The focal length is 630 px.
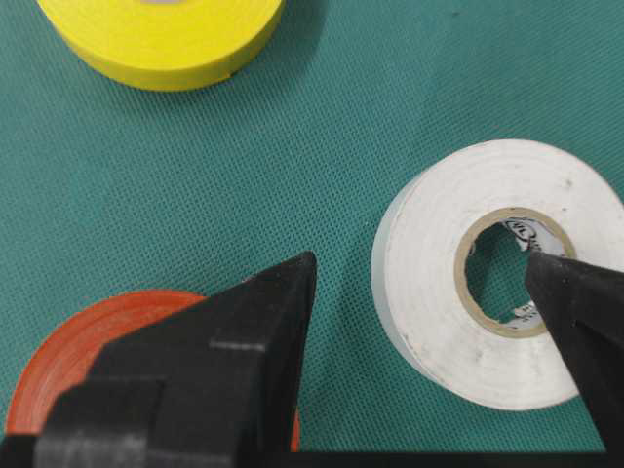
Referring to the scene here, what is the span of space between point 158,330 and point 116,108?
0.372 ft

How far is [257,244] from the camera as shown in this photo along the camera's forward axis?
191mm

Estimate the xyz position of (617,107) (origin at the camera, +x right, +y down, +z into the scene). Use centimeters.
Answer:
(10.2, -4.4, 20.7)

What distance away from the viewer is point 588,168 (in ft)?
0.600

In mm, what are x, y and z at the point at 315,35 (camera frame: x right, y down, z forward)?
(2, -65, 198)

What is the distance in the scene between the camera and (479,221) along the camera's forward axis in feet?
0.584

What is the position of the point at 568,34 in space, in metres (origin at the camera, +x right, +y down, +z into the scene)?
(0.086, -0.068, 0.207)

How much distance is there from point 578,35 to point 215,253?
0.452 feet

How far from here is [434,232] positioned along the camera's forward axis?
176mm

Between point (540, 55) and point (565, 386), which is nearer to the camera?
point (565, 386)

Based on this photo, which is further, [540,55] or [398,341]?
[540,55]

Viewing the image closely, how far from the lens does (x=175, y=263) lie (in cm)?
18.7

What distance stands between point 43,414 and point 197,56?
103mm

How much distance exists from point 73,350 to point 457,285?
0.104m

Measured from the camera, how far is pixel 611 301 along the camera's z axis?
118 mm

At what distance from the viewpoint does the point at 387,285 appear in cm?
17.4

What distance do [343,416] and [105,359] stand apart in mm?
117

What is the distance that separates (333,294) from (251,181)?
4.2 cm

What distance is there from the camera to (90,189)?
0.612 feet

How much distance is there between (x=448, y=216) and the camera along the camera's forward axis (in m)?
0.177
